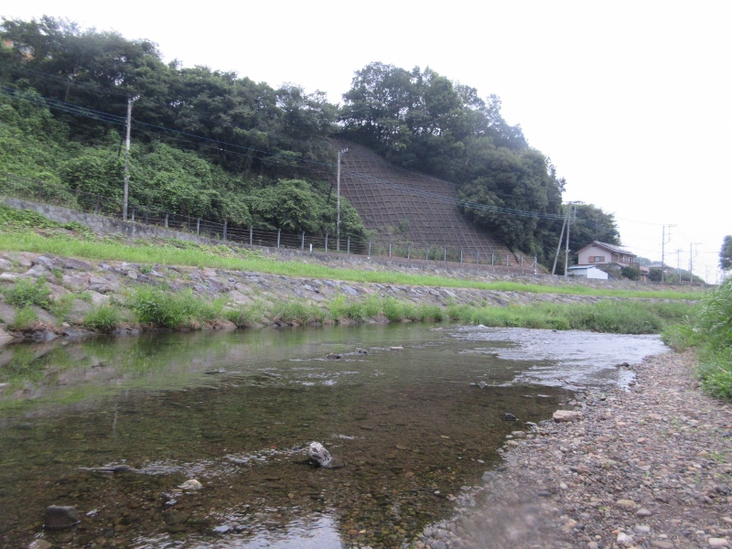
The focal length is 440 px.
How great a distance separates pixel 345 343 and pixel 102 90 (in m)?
30.2

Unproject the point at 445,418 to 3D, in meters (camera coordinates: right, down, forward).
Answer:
(0.77, 1.41, 4.35)

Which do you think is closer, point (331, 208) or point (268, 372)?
point (268, 372)

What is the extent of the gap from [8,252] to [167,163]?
19489 millimetres

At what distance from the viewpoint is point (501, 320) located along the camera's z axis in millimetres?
17438

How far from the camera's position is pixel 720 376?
5051 mm

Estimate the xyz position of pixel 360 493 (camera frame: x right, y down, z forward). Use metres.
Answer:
(-0.04, 1.34, 2.71)

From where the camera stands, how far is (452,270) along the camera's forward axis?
32.6m

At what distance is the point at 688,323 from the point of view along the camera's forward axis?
11242 mm

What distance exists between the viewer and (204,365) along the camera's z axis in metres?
6.87

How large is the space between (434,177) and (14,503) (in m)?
50.9

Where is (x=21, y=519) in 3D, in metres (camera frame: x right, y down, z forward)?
(-1.76, 1.25, 2.27)

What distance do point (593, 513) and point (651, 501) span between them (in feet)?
1.33

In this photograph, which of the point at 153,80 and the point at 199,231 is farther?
the point at 153,80

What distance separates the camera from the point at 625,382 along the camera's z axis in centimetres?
633

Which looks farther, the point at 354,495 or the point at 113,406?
the point at 113,406

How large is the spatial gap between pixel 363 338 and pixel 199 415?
24.8 feet

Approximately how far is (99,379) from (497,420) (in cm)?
484

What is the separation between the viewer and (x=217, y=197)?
27.5 meters

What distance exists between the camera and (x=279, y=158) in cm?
3619

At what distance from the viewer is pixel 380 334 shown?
1270 centimetres

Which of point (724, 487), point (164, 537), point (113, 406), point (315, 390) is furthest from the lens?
point (315, 390)

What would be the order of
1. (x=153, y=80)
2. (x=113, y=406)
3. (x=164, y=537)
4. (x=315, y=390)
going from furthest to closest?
1. (x=153, y=80)
2. (x=315, y=390)
3. (x=113, y=406)
4. (x=164, y=537)
